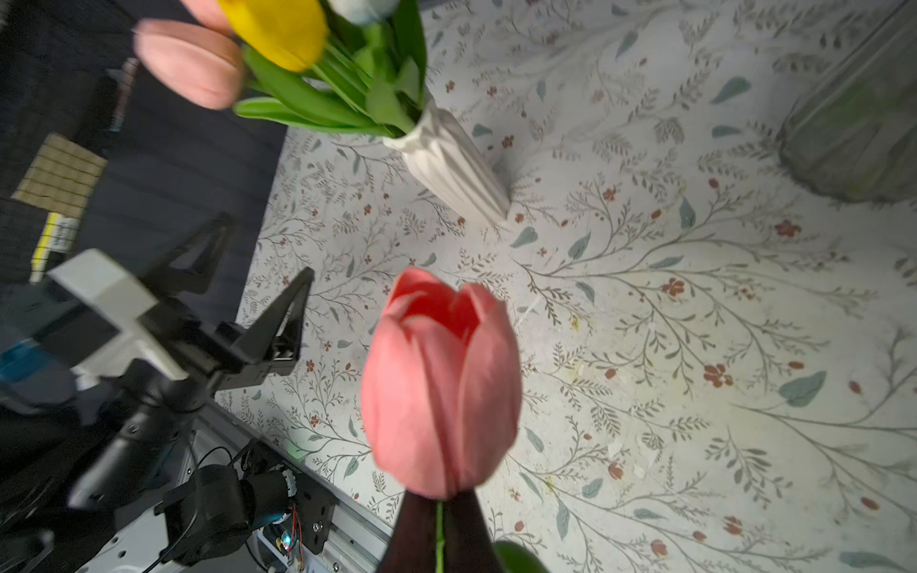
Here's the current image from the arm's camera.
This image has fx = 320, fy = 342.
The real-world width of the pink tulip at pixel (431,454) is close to 3.9cm.
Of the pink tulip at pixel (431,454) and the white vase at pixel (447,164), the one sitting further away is the white vase.
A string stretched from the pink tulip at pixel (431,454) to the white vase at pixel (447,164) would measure 24.5cm.
